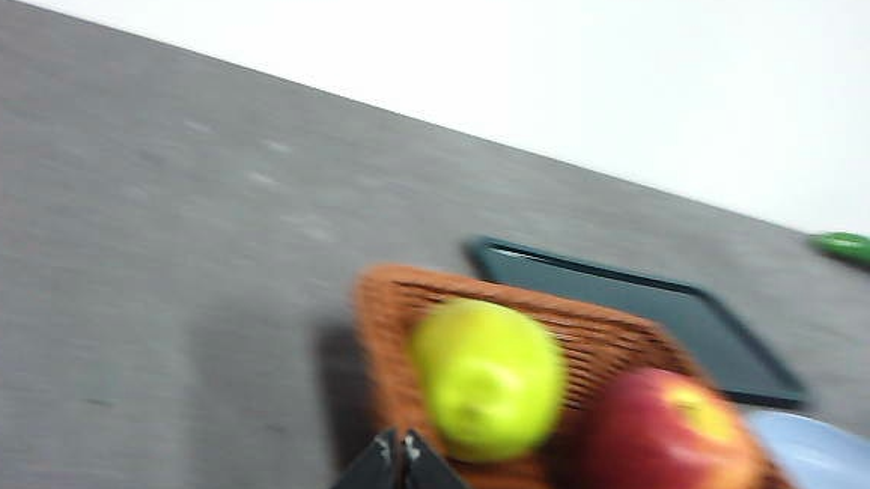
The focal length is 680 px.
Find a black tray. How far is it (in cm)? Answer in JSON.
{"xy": [735, 355], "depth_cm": 56.9}
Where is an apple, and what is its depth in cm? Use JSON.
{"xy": [489, 366], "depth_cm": 27.0}
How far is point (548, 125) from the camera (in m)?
0.860
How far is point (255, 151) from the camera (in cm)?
55.6
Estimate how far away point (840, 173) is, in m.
1.016
